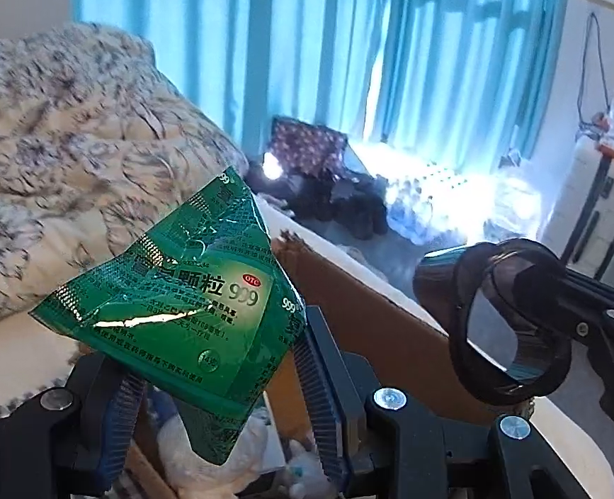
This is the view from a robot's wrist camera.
Question: Estimate the distance from the camera to the green foil sachet seen at [181, 309].
Answer: Close to 82 mm.

Question: which one closer to camera, the spot at [381, 311] or the spot at [313, 127]?
Answer: The spot at [381, 311], it seems.

Question: What's the camera depth reading for the spot at [469, 210]?
Answer: Roughly 1746 mm.

